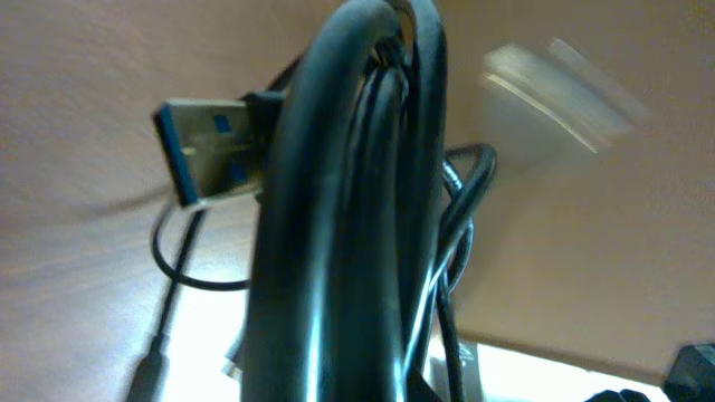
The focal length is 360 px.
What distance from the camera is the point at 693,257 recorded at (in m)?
0.622

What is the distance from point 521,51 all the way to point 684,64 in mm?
259

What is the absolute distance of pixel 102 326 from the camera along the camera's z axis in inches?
10.87

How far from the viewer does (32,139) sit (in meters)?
0.246

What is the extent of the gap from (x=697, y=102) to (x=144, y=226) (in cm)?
80.8

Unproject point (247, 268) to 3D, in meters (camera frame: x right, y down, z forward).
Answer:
(-0.120, 0.072, 0.391)

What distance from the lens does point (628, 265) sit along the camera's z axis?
67.9cm

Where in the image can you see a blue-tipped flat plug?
(202, 143)

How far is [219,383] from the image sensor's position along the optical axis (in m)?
0.359

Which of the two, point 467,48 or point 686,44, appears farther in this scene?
point 467,48

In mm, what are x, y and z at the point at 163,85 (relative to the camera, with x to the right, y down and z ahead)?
(-173, -104, 321)

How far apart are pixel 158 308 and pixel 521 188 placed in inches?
27.60

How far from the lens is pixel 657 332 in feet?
2.200

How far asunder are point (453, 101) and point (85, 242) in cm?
74.0

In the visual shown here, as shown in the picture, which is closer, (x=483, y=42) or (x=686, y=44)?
(x=686, y=44)

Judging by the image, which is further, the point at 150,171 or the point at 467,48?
the point at 467,48

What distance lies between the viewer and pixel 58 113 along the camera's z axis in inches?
10.12

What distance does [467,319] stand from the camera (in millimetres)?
902
